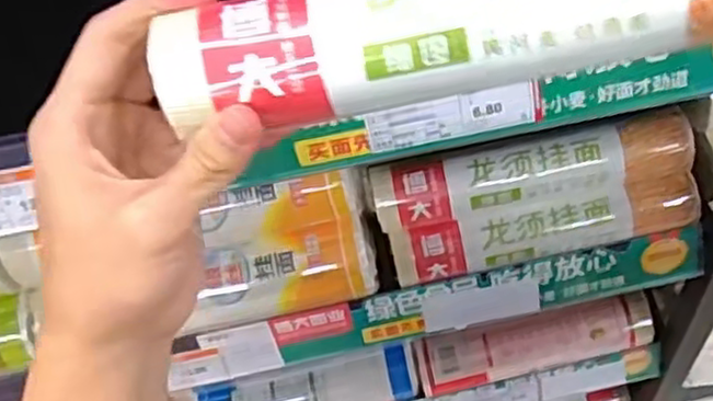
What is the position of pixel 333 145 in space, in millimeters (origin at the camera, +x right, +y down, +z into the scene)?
(-11, -30, 419)

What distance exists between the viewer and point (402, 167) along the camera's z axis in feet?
1.846

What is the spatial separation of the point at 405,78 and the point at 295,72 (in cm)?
3.9

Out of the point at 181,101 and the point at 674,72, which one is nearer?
the point at 181,101

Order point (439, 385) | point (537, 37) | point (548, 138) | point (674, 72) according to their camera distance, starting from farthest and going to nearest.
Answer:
point (439, 385) → point (548, 138) → point (674, 72) → point (537, 37)

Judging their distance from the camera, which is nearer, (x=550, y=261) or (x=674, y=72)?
(x=674, y=72)

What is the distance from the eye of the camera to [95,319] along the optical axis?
0.301m

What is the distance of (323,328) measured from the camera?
2.020 feet

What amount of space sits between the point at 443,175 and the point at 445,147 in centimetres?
2.1

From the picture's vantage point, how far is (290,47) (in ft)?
0.907

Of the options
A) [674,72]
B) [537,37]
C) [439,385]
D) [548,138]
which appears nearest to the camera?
[537,37]

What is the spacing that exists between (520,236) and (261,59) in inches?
13.75

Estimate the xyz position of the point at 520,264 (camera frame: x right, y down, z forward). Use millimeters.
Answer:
(128, 50, 593)

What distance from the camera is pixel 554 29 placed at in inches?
10.56

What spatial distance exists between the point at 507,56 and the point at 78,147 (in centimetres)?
15.9

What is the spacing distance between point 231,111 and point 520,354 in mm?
567

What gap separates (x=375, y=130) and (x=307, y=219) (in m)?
0.158

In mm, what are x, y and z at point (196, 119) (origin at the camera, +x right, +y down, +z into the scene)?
(-56, -29, 289)

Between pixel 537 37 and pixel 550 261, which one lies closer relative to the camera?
pixel 537 37

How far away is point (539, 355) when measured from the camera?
773 millimetres

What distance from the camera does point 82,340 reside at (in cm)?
30.4

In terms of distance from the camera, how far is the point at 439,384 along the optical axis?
0.783m

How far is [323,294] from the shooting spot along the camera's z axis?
0.586m
